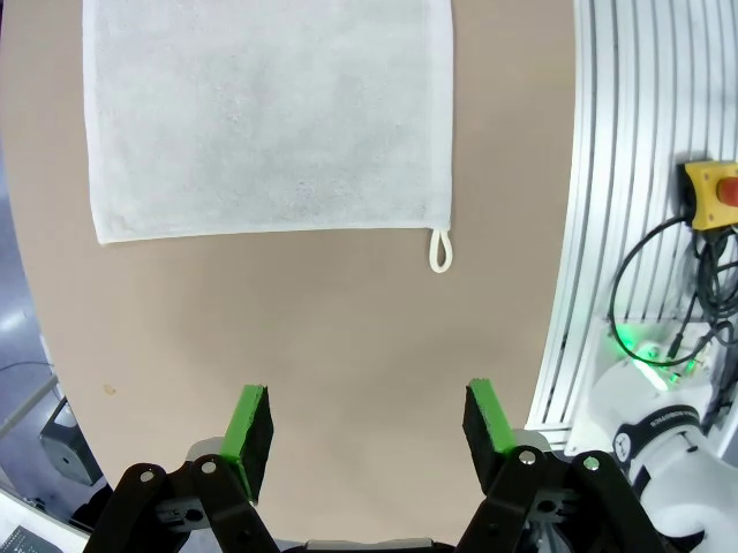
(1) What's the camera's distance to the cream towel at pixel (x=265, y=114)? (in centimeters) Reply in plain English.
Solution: Relative to the camera, the cream towel at pixel (x=265, y=114) sits at a depth of 31.2cm.
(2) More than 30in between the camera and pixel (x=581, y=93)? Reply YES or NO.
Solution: NO
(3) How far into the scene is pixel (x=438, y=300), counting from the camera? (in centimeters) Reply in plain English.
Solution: Relative to the camera, pixel (x=438, y=300) sits at a depth of 36.1cm.
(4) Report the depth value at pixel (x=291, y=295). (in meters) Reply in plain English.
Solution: The range from the camera to pixel (x=291, y=295) is 0.373m.
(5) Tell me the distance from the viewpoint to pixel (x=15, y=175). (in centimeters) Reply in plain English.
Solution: Pixel (x=15, y=175) appears at a camera distance of 35.1cm.
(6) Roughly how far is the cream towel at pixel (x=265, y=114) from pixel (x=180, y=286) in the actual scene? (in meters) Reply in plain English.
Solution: distance from the cream towel at pixel (x=265, y=114) to pixel (x=180, y=286) is roughly 0.184m
